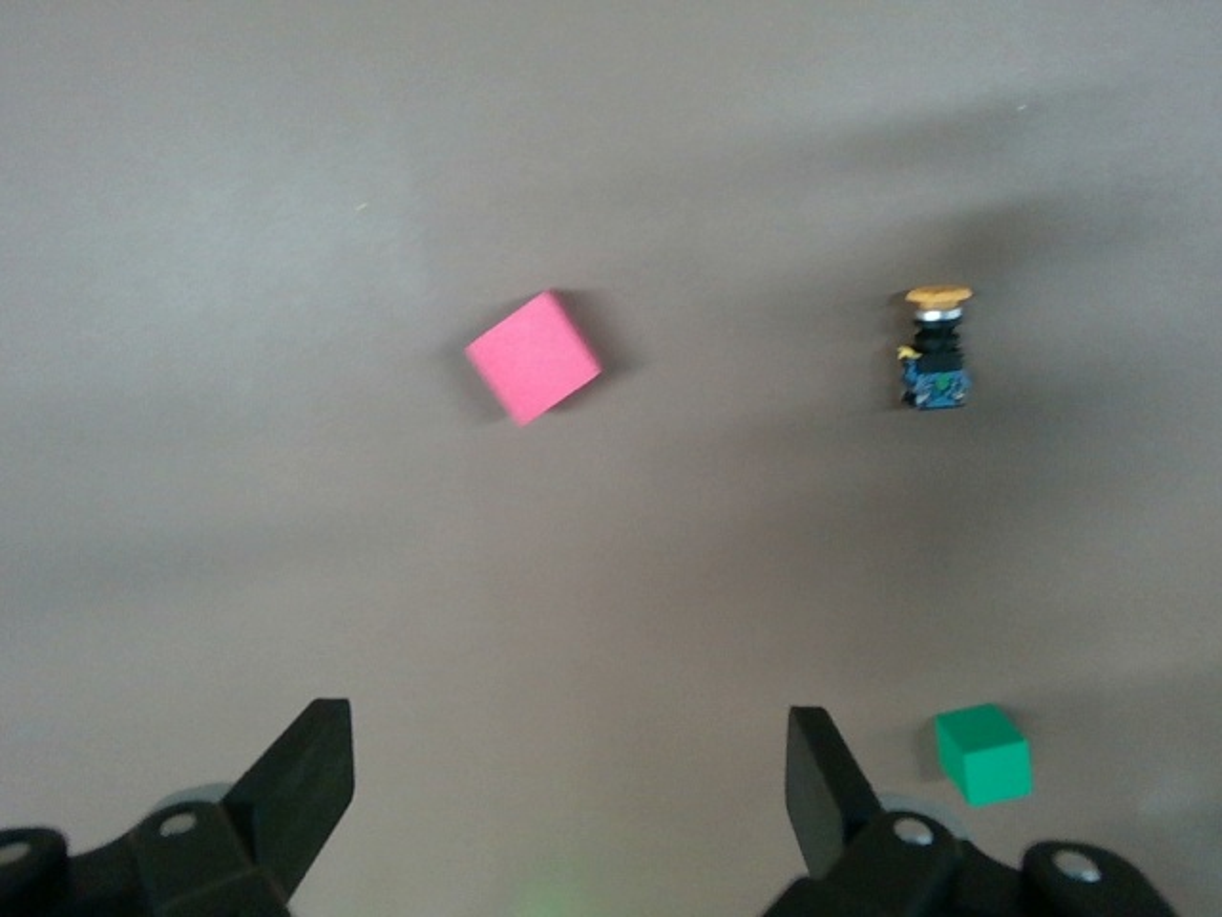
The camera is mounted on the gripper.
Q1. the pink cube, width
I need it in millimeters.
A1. about 63 mm

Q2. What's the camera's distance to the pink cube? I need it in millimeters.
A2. about 452 mm

